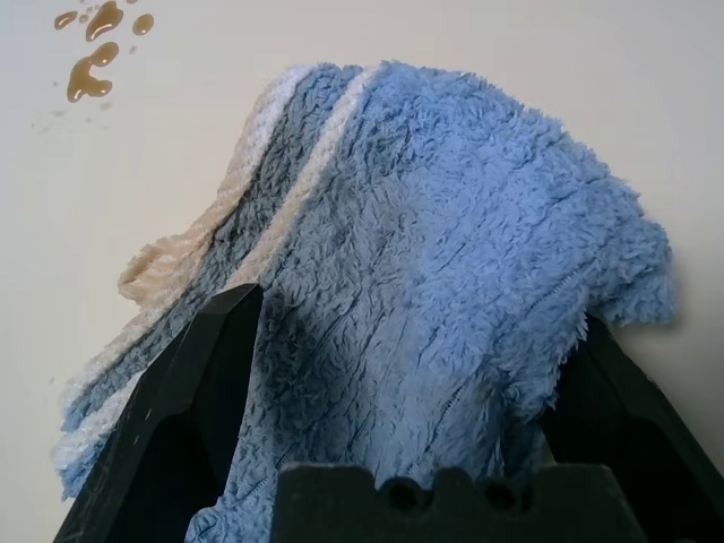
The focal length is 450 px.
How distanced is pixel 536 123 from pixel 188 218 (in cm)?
12.1

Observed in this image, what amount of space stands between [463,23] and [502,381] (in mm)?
123

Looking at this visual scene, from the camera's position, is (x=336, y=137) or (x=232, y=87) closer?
(x=336, y=137)

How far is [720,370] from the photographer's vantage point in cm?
10.2

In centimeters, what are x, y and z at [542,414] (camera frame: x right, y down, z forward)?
(4.1, 3.2, 9.8)

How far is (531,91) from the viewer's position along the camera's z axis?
13.7cm

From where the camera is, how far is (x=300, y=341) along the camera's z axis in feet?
0.382

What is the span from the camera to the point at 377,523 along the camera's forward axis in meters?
0.057

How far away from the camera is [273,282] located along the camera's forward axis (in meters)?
0.120

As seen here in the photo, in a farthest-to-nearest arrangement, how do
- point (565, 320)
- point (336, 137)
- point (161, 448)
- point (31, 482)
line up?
point (31, 482) > point (336, 137) > point (565, 320) > point (161, 448)

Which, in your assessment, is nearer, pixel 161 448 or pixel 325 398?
pixel 161 448

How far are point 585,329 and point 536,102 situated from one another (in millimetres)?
77

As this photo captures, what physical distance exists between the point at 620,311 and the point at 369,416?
0.207ft

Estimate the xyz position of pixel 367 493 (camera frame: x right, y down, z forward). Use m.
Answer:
(0.002, 0.031, 0.061)

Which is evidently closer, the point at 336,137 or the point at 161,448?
the point at 161,448

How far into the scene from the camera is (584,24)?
137 millimetres

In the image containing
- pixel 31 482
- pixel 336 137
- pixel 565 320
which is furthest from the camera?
pixel 31 482

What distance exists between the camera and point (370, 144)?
4.57 inches

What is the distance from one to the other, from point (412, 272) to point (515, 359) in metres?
0.032

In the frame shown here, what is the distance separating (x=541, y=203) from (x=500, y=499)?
62 mm

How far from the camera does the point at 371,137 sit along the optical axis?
0.116 meters

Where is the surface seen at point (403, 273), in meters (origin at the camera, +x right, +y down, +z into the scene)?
(0.012, 0.001, 0.112)

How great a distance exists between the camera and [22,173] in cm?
20.9
